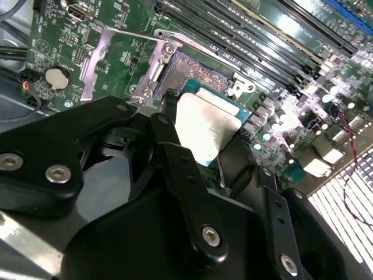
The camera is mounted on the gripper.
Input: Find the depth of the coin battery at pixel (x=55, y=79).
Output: 209 mm
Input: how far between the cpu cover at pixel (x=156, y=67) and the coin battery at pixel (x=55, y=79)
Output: 95 mm
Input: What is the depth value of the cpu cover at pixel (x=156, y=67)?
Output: 201 mm
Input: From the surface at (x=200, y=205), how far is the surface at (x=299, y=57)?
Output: 181 mm
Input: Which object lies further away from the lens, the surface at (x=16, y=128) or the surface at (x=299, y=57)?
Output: The surface at (x=299, y=57)
